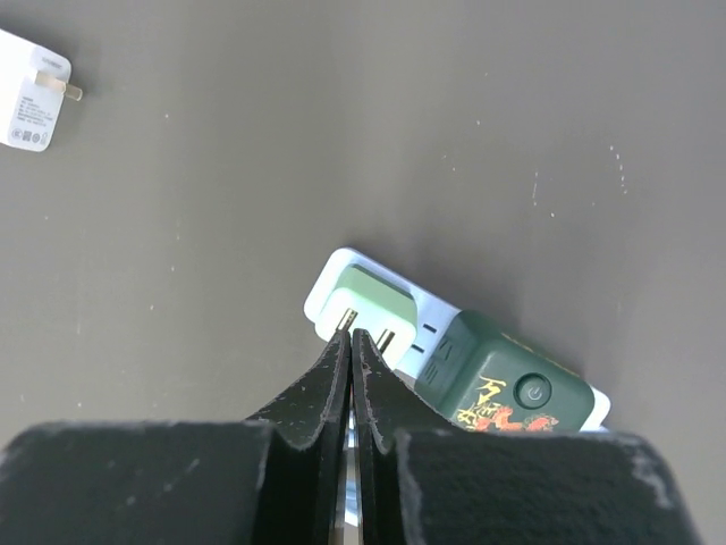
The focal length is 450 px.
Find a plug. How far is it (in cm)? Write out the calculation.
Position in the image: (361, 301)
Edges: (329, 295), (413, 341)
Size in the image = √((413 − 329)² + (341 − 295)²) = 96 px
True size ≈ 4.5 cm
Depth = focal length × true size ÷ size in the image = 450 × 4.5 ÷ 96 = 21.1 cm
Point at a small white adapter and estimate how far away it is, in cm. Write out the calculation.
Position in the image: (34, 73)
Edges: (41, 47), (41, 150)
Size in the image = 150 − 47 = 103 px
True size ≈ 5.6 cm
Depth = focal length × true size ÷ size in the image = 450 × 5.6 ÷ 103 = 24.5 cm
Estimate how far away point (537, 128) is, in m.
0.248
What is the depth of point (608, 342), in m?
0.264
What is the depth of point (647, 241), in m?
0.255
